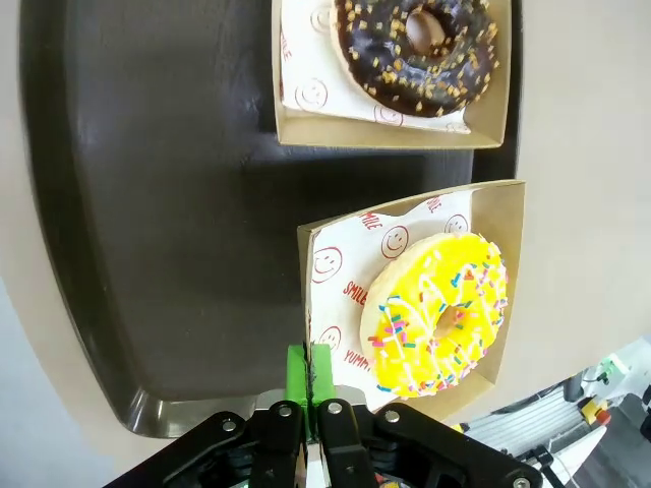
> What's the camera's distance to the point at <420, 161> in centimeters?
22.3 cm
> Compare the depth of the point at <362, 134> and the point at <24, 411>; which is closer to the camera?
The point at <362, 134>
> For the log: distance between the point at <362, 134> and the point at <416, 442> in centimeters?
14.7 cm
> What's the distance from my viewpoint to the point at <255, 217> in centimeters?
21.6 cm
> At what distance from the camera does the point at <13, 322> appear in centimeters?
20.4 cm
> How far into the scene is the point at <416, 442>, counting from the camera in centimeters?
8.6 cm
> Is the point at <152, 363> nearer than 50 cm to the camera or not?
Yep
